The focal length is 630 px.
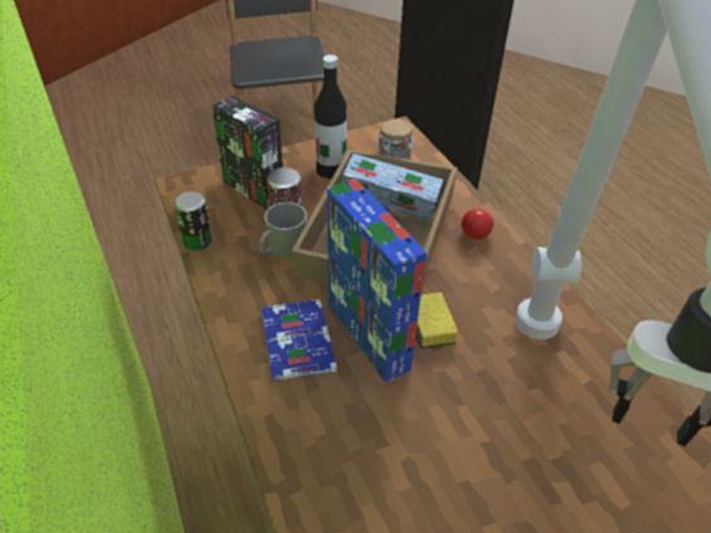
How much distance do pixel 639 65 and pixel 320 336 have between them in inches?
26.75

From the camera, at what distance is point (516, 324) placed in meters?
1.242

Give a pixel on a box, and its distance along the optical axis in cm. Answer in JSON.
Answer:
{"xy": [373, 277], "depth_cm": 102.2}

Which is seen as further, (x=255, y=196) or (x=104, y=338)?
(x=255, y=196)

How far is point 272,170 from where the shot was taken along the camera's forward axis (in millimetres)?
1431

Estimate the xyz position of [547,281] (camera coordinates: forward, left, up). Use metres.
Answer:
(1.129, -0.326, -0.025)

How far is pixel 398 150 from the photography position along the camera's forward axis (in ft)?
4.973

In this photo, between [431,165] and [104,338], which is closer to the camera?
[104,338]

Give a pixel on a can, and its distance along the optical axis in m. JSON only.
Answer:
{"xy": [283, 187], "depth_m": 1.372}

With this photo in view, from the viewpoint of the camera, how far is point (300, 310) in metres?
1.247

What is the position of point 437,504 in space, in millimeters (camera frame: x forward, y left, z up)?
(986, -122, -363)

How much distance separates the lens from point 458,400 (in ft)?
3.681

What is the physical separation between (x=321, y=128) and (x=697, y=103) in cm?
94.1

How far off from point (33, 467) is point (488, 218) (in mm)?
1112

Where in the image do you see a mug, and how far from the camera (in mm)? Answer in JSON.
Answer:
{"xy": [283, 237], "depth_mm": 1325}

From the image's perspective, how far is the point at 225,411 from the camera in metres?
2.050

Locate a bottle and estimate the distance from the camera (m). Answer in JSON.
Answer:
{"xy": [330, 122], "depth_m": 1.460}

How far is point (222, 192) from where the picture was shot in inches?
60.24

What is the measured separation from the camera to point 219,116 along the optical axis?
1408 millimetres

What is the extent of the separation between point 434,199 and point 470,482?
60.1 cm
